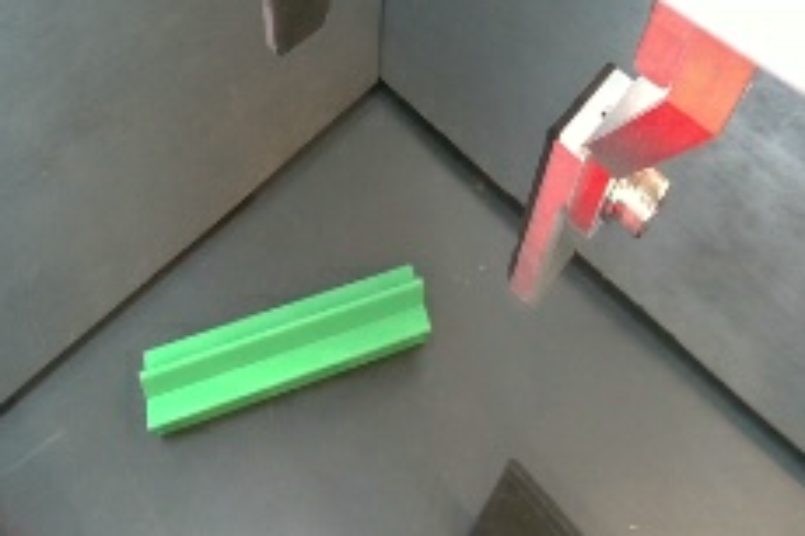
[request] i need the depth for the bright green star-section peg at 288,352
Measure in millimeters.
[reply] 289 millimeters
[request] What is the true length of the bright green star-section peg at 288,352, not its size in pixels? Measure in millimeters.
[reply] 150 millimeters
